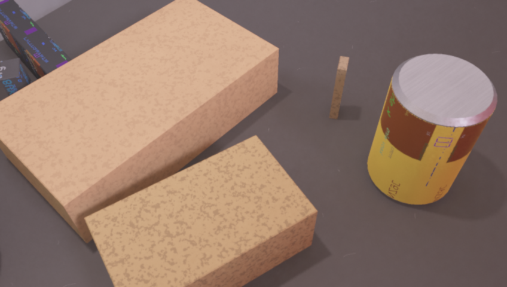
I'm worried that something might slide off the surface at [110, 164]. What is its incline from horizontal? approximately 0°
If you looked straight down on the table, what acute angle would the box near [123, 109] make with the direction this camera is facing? approximately 44°
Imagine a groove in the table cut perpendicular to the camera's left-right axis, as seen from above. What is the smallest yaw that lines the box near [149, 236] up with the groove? approximately 59°
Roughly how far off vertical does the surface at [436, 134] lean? approximately 0°
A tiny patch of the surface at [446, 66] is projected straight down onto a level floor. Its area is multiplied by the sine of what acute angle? approximately 90°
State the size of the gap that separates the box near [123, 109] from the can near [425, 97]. approximately 0.12 m
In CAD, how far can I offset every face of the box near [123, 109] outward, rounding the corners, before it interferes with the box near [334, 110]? approximately 0.06 m
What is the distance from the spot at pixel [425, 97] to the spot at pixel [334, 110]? approximately 0.13 m
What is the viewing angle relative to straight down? approximately 39°
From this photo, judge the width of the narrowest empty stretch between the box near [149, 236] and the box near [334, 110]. approximately 0.10 m
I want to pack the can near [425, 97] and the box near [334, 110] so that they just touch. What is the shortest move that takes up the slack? approximately 0.05 m
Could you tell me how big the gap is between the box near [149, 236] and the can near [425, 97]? approximately 0.08 m
